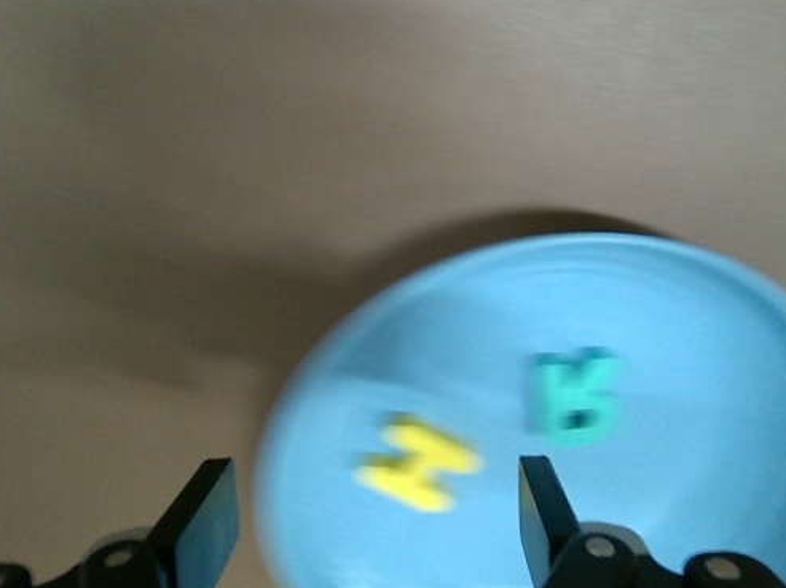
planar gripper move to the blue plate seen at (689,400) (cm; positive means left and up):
(-10.7, 0.1)
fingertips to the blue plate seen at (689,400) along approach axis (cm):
5.2
